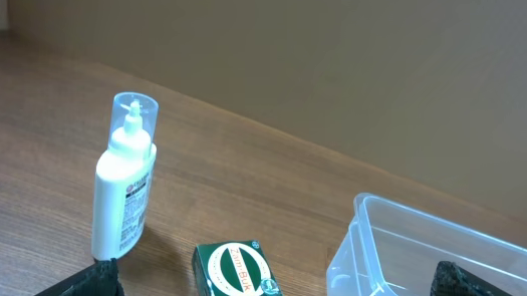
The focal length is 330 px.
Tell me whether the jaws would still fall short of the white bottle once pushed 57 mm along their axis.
Yes.
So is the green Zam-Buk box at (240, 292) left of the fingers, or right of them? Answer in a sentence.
Relative to the gripper, the green Zam-Buk box is on the left.
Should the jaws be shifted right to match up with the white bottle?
No.
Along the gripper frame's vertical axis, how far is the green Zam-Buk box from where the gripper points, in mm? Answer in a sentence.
The up/down offset of the green Zam-Buk box from the tool axis, in the gripper's own frame, is 135 mm down.
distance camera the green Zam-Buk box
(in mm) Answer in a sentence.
From where the picture was taken, the green Zam-Buk box is about 259 mm away.
